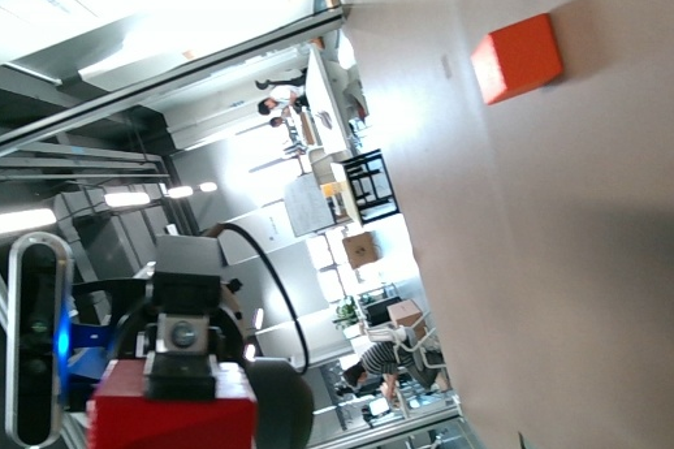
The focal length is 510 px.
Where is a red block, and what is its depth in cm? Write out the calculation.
Location: (515, 60)
Opposite edges: (506, 27), (527, 90)
Size in pixels = sqrt((527 - 506)**2 + (90 - 27)**2) = 66 px
True size ~ 5.2 cm
Distance = focal length * true size / size in pixels = 510 * 5.2 / 66 = 40.2 cm
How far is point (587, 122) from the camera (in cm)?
39.0
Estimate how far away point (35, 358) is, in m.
0.279
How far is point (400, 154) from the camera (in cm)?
111.9
